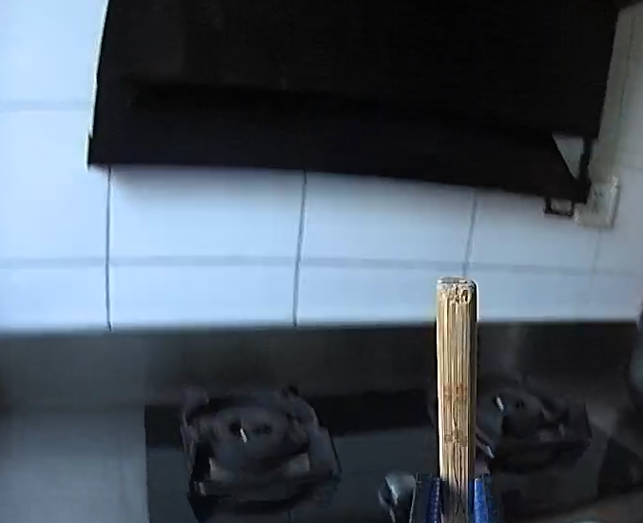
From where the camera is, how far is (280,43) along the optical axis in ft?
2.749

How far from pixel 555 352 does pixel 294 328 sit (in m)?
0.576

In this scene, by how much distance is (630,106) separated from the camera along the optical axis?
3.711 ft

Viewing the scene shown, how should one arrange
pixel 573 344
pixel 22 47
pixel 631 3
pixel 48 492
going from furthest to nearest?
1. pixel 573 344
2. pixel 631 3
3. pixel 22 47
4. pixel 48 492

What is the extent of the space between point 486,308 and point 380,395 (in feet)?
0.944

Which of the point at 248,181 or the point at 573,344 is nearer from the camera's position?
the point at 248,181

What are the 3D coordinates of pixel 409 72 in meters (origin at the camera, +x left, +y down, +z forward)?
(-0.128, -0.304, 0.901)

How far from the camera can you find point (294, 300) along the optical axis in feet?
3.392

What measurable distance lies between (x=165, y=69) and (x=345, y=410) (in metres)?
0.612

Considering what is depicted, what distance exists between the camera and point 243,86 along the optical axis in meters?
0.844

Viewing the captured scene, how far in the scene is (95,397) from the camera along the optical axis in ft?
3.056

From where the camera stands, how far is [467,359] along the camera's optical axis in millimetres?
106

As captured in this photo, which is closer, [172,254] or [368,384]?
[172,254]

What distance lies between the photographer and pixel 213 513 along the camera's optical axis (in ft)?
2.155

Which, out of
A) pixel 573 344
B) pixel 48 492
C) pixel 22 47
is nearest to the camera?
pixel 48 492

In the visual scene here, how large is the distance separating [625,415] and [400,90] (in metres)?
0.724

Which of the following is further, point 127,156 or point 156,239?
point 156,239

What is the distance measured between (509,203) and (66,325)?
33.29 inches

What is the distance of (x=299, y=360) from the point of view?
3.371 feet

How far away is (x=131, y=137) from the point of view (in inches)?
33.06

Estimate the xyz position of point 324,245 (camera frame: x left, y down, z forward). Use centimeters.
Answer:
(-0.5, -2.7, 102.6)

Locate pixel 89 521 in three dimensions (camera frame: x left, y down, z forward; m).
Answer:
(0.293, 0.291, 0.617)

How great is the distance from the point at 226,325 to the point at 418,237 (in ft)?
1.241
